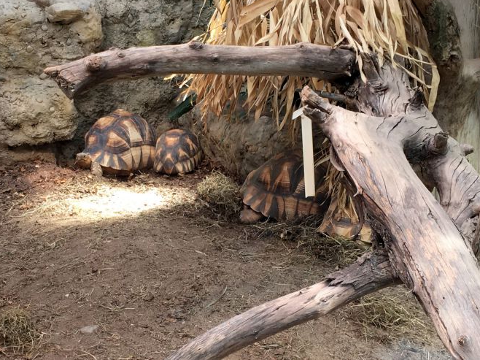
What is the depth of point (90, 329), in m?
2.938
